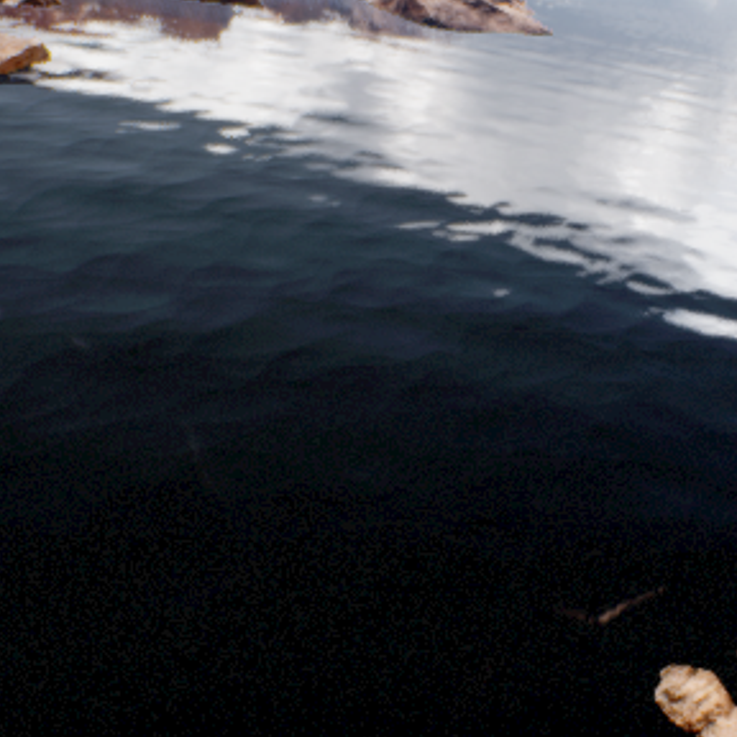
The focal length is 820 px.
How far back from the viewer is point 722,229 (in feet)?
212

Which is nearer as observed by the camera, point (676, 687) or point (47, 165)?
point (676, 687)

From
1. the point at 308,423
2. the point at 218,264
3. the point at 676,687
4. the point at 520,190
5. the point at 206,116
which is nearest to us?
the point at 676,687

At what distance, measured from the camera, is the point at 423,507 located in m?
32.4

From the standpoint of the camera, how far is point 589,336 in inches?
1805

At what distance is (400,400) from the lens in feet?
127

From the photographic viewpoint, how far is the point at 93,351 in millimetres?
40075

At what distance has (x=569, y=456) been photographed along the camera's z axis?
3591 centimetres

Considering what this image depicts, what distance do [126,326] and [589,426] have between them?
22.7 m

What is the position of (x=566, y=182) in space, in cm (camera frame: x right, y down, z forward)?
(1758, -1641, 6986)

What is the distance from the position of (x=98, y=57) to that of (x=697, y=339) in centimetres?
6525

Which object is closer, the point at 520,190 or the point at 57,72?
the point at 520,190

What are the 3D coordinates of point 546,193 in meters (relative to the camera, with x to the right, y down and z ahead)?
(15.06, -14.77, 66.90)

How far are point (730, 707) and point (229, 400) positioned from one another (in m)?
23.6

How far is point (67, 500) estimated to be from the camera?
3174 centimetres

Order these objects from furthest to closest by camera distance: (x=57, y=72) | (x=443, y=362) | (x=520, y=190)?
(x=57, y=72) > (x=520, y=190) > (x=443, y=362)

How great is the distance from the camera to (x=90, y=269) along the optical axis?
4693 cm

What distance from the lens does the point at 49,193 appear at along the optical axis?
5515cm

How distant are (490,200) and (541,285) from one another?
1472 centimetres

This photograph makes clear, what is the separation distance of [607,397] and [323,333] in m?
15.0

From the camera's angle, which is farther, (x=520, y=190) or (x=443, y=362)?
(x=520, y=190)

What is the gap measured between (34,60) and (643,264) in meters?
57.2

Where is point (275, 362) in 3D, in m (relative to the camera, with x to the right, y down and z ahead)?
(-4.12, -0.35, 40.64)
